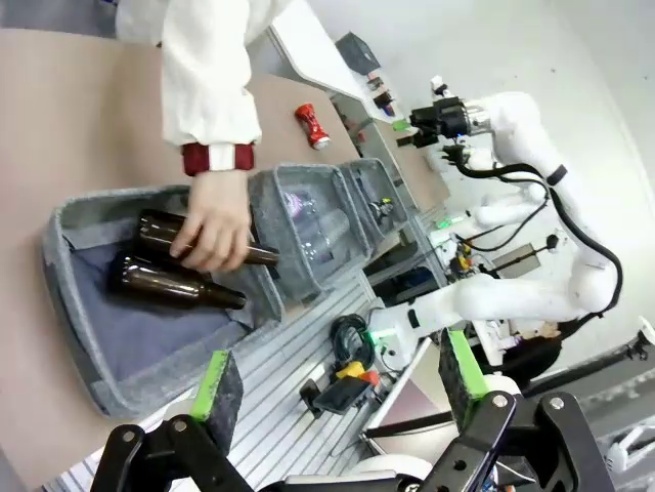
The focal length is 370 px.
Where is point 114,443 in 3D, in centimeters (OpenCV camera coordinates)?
(-6.0, 5.4, 8.2)

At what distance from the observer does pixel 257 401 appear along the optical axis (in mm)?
673

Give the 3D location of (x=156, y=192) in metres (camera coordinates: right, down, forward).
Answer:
(-0.205, -0.071, 0.408)

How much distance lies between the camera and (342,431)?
83.9 cm

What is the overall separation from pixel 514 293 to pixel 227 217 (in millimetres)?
752

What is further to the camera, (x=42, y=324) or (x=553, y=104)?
(x=553, y=104)

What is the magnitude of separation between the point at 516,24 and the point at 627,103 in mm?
1328

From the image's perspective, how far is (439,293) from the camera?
3.334 ft

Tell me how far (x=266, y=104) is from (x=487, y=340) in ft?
6.293

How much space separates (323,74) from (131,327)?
1.260 meters

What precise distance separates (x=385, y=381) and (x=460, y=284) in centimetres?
36.5

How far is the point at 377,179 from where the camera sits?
45.06 inches

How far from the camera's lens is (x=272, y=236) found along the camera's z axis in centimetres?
57.9

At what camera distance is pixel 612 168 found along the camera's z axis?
271.6 centimetres

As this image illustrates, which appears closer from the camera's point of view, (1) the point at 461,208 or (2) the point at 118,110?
(2) the point at 118,110

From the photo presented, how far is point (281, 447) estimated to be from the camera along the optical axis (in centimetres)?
66.9

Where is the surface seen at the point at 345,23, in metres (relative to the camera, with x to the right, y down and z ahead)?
(0.176, -2.278, 3.229)

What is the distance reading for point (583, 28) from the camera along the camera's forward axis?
2494 millimetres

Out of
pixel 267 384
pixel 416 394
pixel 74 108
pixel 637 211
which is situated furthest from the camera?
pixel 637 211

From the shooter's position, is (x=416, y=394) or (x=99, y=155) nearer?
(x=99, y=155)

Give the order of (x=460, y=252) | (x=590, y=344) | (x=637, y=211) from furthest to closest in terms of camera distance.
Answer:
(x=590, y=344)
(x=637, y=211)
(x=460, y=252)

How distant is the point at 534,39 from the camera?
109.04 inches

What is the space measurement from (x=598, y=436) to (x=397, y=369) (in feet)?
8.923
